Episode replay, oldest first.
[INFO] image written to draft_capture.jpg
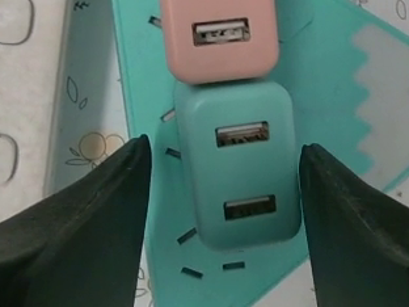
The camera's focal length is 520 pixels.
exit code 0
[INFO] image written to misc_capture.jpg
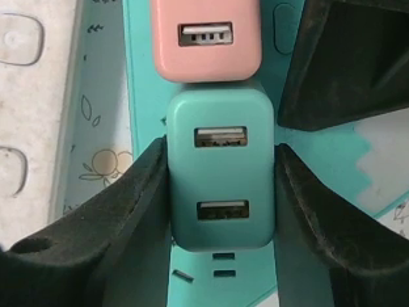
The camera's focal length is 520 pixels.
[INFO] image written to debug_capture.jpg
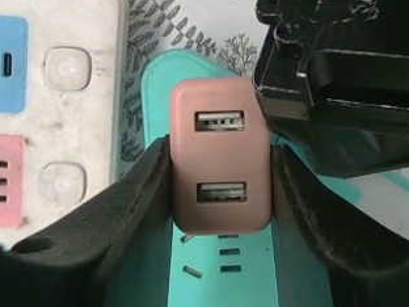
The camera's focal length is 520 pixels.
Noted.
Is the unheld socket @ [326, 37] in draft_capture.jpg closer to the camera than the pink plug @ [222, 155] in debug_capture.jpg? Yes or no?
No.
